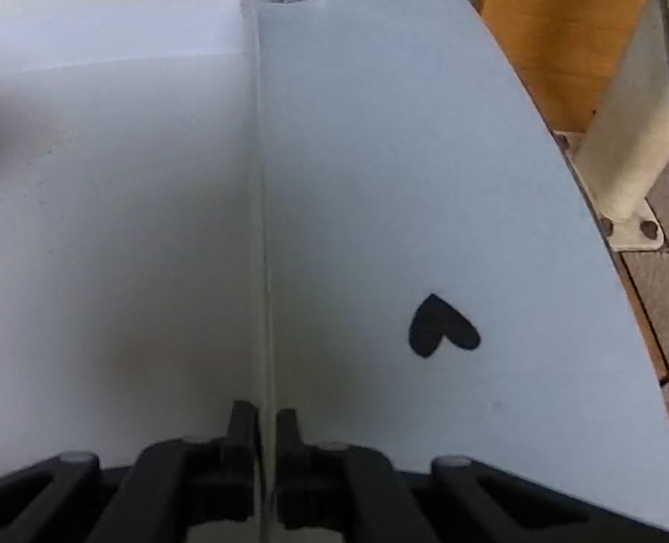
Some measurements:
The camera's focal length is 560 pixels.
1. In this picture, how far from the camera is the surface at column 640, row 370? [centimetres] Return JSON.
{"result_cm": 19.6}
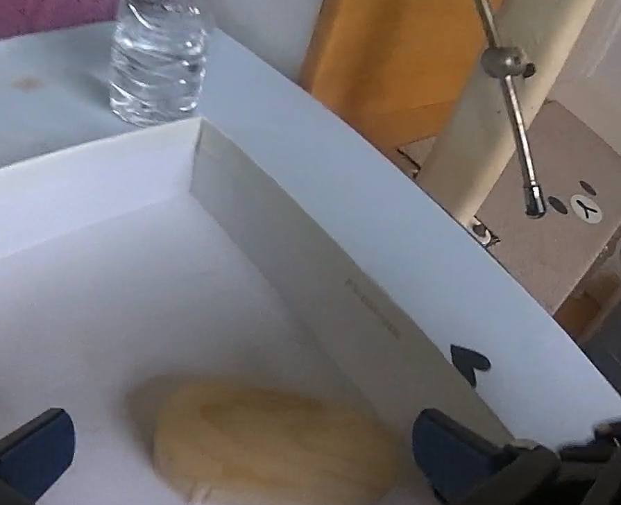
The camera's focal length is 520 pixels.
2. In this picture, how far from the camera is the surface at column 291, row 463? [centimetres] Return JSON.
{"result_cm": 17.3}
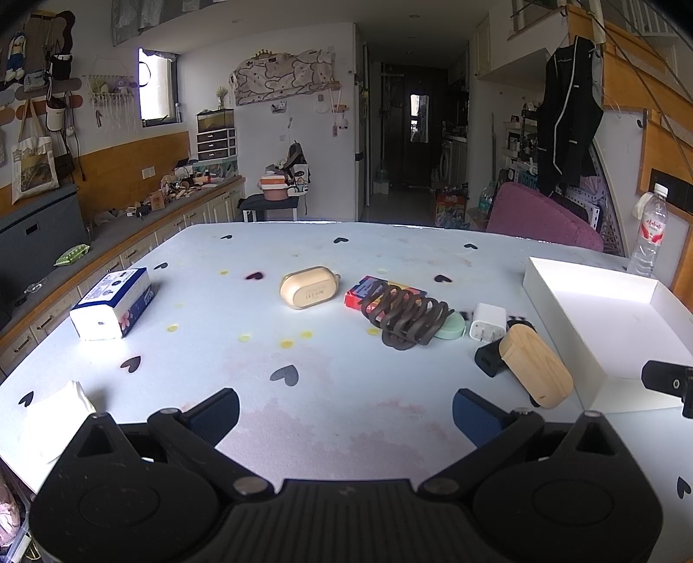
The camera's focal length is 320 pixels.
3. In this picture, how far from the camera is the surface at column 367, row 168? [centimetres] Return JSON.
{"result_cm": 337.2}
